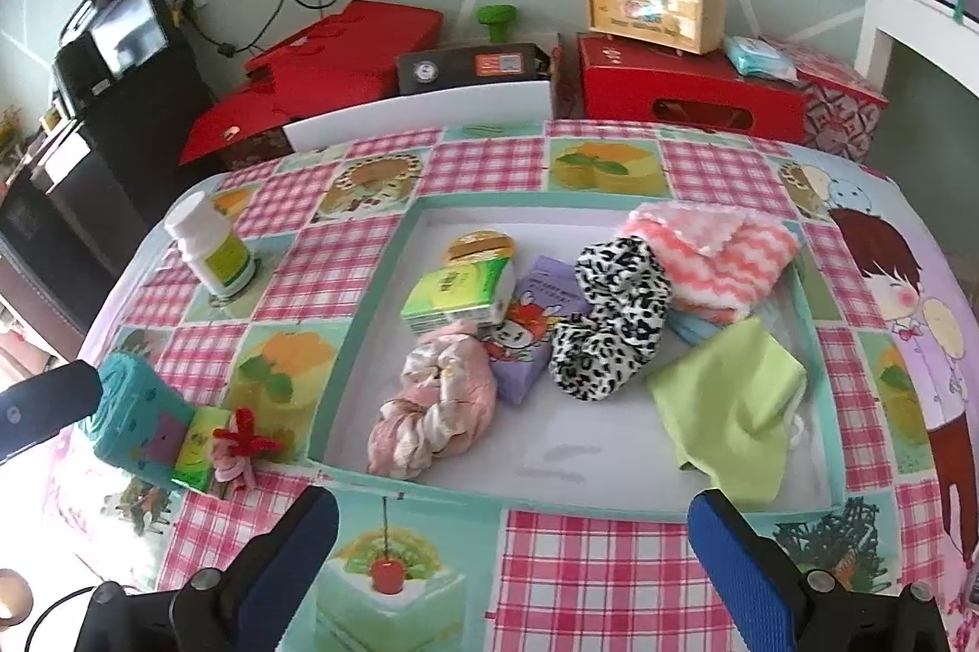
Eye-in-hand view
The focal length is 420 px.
Q: Which half of the frame is the better place to drop a tool that must not touch the green cloth at 728,412, right or left?
A: left
Q: Which way should the wrist camera pan, left or right, to bring the green cloth at 728,412 to the middle of the image?
A: right
